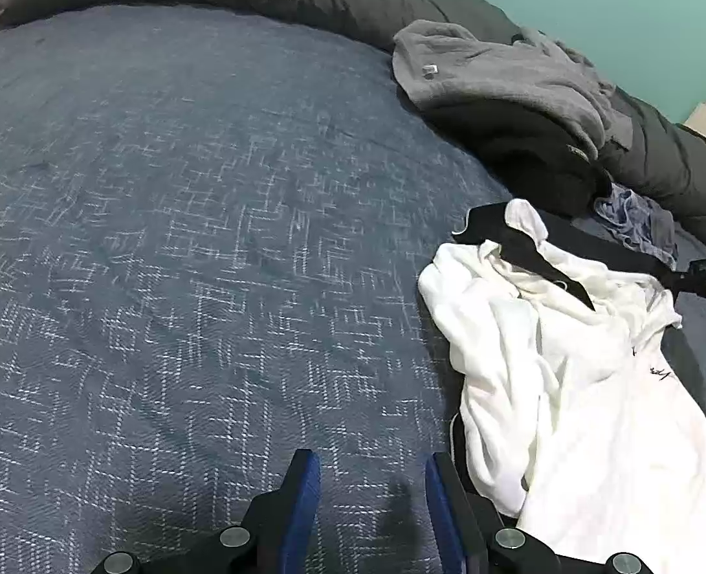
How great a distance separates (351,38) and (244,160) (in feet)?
1.486

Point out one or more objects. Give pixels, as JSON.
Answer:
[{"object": "white hoodie", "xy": [595, 419]}]

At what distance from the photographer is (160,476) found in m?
0.111

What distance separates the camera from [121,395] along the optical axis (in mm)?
123

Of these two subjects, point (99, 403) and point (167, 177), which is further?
point (167, 177)

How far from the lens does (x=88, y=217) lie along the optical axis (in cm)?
16.7

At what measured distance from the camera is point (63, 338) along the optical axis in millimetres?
126

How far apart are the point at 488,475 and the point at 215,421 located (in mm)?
107

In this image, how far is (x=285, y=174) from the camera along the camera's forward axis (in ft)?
0.816

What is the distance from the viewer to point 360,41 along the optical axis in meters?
0.562

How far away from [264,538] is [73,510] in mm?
78

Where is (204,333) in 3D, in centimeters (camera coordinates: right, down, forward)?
(-6.1, 1.7, 15.4)

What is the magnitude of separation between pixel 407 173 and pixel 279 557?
0.298m

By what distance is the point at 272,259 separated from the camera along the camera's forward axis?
0.196 meters

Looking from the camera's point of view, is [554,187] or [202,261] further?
[554,187]

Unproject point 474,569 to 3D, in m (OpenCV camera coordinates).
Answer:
(0.023, 0.054, 0.060)

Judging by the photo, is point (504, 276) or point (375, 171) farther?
point (375, 171)

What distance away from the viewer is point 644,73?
84.5 centimetres
